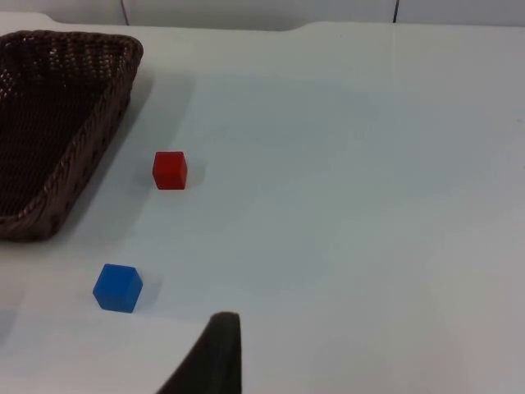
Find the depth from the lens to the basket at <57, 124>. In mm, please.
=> 594 millimetres
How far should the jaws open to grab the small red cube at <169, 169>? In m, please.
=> 0.037 metres
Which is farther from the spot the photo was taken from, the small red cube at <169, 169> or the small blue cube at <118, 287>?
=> the small red cube
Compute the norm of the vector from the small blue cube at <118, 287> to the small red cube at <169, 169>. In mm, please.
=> 144 millimetres
